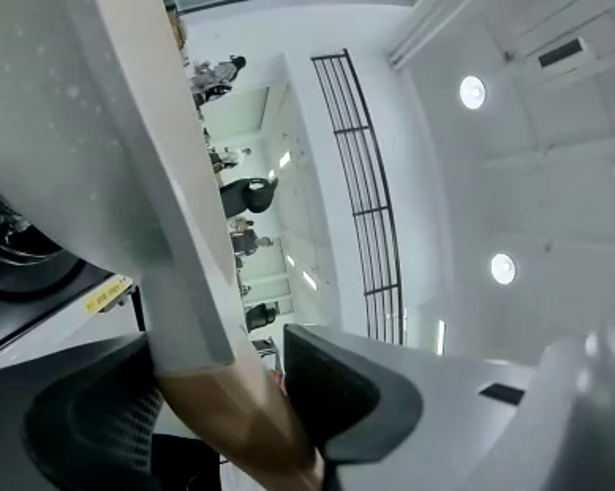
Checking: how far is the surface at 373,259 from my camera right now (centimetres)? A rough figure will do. 433 cm
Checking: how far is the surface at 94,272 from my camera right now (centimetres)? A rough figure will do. 17 cm
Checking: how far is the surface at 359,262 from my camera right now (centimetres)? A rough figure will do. 426 cm
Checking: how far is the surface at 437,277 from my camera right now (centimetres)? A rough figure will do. 486 cm
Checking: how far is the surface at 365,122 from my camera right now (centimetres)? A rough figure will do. 396 cm
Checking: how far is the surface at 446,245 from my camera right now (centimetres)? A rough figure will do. 471 cm
